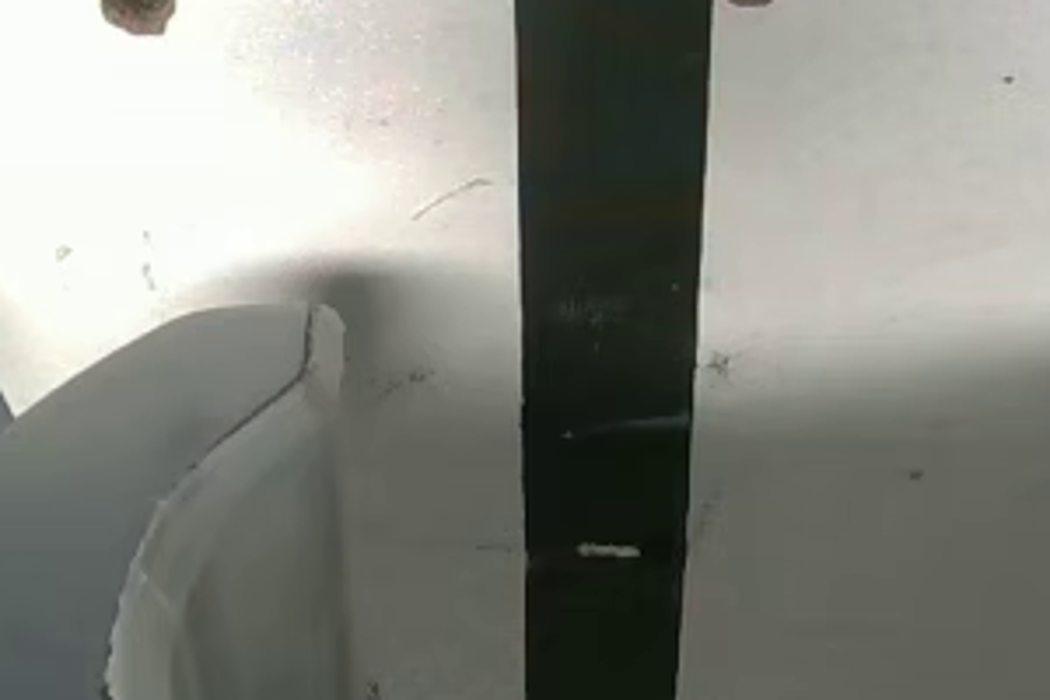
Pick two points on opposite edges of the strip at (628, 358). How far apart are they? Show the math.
Real size ≈ 2.0 cm
Endpoints: (523, 354), (695, 362)
Size in pixels = √((695 - 523)² + (362 - 354)²) = 172 px
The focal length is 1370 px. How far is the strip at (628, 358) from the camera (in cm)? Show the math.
Distance = focal length · real size / size in pixels = 1370 · 2.0 / 172 = 15.9 cm
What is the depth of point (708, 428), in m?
0.163
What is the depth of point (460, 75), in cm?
14.7
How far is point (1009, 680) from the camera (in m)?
0.173
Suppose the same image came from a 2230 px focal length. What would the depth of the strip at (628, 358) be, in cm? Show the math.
Distance = focal length · real size / size in pixels = 2230 · 2.0 / 172 = 25.9 cm
